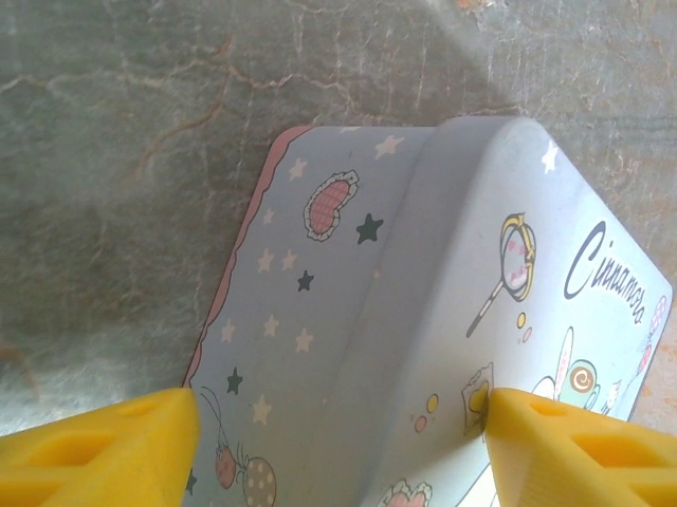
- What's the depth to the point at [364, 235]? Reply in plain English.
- Roughly 85 millimeters.
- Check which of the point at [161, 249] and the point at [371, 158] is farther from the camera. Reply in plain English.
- The point at [161, 249] is the farther one.
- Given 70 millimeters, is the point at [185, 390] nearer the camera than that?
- no
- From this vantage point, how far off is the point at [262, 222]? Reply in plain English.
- Around 115 millimeters.
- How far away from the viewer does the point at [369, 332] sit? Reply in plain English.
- About 77 millimeters from the camera.
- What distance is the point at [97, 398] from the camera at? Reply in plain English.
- Roughly 111 millimeters.
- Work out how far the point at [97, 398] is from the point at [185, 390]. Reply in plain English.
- Somewhere around 39 millimeters.
